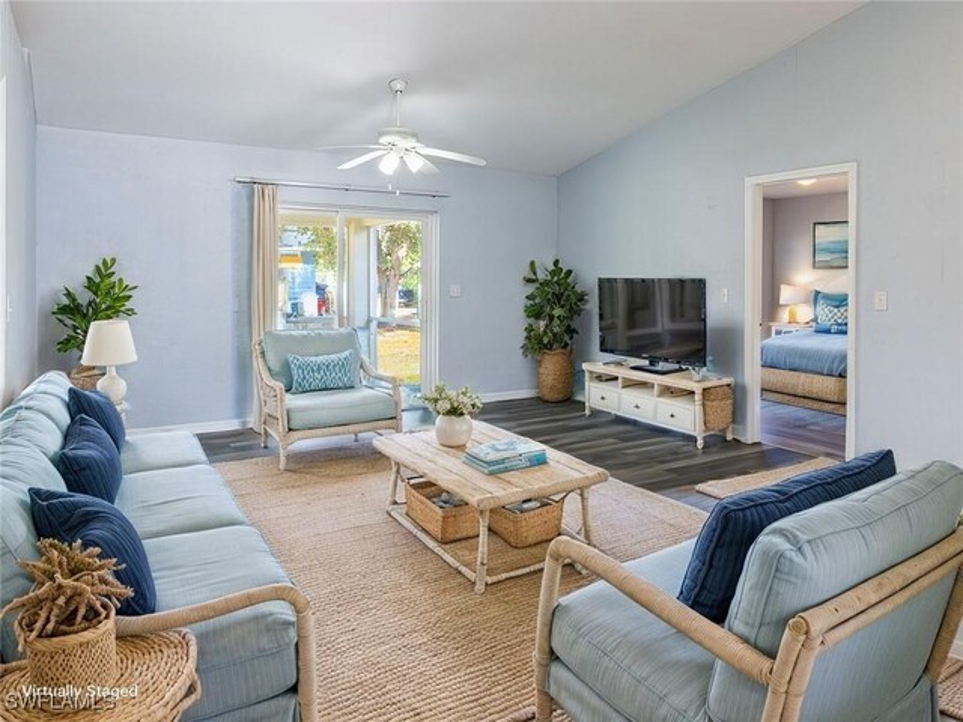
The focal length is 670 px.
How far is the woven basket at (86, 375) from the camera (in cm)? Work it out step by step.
Edges: (70, 371), (99, 380)
Physical size: about 21.2 cm
Size in pixels = sqrt((99 - 70)^2 + (380 - 371)^2) = 30 px
Depth = focal length * physical size / size in pixels = 670 * 21.2 / 30 = 473.5 cm
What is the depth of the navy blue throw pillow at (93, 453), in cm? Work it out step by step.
Edges: (92, 419), (70, 491)
Physical size: about 27.2 cm
Size in pixels = sqrt((92 - 70)^2 + (491 - 419)^2) = 75 px
Depth = focal length * physical size / size in pixels = 670 * 27.2 / 75 = 243.0 cm
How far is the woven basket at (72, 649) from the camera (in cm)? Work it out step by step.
Edges: (20, 644), (116, 644)
Physical size: about 17.5 cm
Size in pixels = 116 - 20 = 96 px
Depth = focal length * physical size / size in pixels = 670 * 17.5 / 96 = 122.1 cm
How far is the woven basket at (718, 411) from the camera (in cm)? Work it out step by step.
Edges: (718, 386), (718, 432)
Physical size: about 37.5 cm
Size in pixels = 432 - 386 = 46 px
Depth = focal length * physical size / size in pixels = 670 * 37.5 / 46 = 546.2 cm
